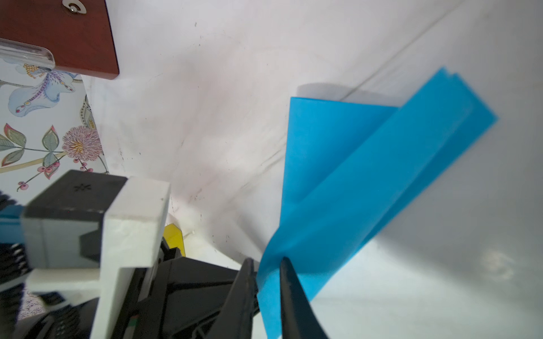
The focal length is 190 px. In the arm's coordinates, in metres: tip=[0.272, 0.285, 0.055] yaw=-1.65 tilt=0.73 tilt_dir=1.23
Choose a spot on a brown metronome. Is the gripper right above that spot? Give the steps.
Brown metronome: pixel (58, 35)
Where the gripper would land: (277, 253)
Gap right in the picture ~ -0.317 m
Gap up in the picture ~ 0.146 m
Picture right, in the arm's axes = (cos(yaw), sin(yaw)) = (cos(-1.65), sin(-1.65)) = (-0.079, -0.997)
Picture up, in the arm's axes = (-sin(yaw), cos(yaw)) = (0.997, -0.079)
Move = gap right * picture right + gap up * picture up = -0.317 * (-0.079, -0.997) + 0.146 * (0.997, -0.079) = (0.171, 0.305) m
New position = tip + move = (0.272, 0.285) + (0.171, 0.305) = (0.443, 0.590) m
Length of the move = sqrt(0.171**2 + 0.305**2) = 0.350 m
Lined up (within 0.02 m)? 0.350 >= 0.02, so no
